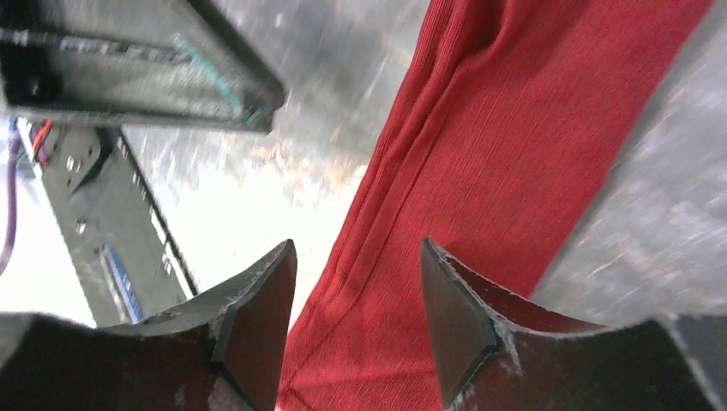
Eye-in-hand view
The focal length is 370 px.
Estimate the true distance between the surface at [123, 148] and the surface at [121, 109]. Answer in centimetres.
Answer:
~20.5 cm
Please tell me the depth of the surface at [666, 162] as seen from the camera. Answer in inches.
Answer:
~5.5 in
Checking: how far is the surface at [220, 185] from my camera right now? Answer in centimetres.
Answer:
~24.8 cm
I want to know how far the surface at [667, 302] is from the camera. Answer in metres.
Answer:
~0.139 m
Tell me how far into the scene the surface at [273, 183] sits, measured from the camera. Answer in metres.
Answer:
~0.227 m
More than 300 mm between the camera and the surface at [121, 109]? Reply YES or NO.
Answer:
NO
